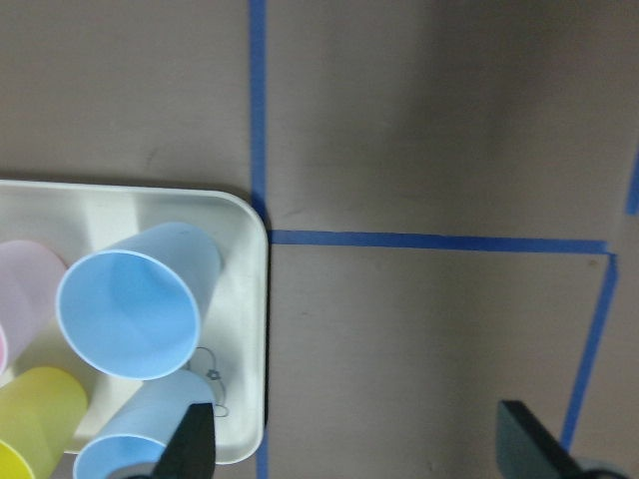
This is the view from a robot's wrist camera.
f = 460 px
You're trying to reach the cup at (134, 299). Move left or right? Left.
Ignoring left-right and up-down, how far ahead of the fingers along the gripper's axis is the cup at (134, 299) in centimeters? 12.8 cm.
